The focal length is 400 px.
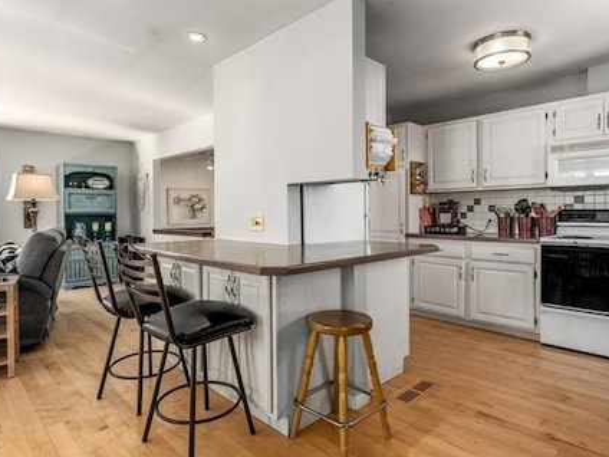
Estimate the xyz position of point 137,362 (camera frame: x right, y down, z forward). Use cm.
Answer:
(-123, 98, 295)

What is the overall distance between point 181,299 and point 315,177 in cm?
111

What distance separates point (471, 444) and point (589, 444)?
21.9 inches

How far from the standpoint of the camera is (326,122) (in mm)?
2309

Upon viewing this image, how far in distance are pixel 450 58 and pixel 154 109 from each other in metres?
3.31

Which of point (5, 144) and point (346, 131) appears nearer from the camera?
point (346, 131)

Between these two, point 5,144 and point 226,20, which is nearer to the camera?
point 226,20

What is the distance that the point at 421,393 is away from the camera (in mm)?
2484

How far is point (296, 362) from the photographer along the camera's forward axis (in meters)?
2.06

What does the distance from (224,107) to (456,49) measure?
1835mm

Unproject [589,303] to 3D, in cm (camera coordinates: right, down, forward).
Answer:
(216, 56, 305)

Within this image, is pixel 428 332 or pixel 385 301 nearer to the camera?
pixel 385 301

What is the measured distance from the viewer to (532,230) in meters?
3.80

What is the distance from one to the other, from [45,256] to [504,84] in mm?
4453

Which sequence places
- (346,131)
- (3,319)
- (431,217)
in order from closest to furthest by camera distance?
(346,131) → (3,319) → (431,217)

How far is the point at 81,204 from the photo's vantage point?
5991 mm

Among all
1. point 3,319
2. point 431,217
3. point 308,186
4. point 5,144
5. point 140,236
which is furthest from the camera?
point 140,236

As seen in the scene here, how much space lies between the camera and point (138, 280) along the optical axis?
74.2 inches

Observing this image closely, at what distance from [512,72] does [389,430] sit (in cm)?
313

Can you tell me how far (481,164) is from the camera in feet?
12.8

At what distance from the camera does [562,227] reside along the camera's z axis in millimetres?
3463

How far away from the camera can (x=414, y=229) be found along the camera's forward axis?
4259 mm

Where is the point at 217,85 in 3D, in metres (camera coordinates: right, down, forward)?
(-0.71, -1.18, 3.20)
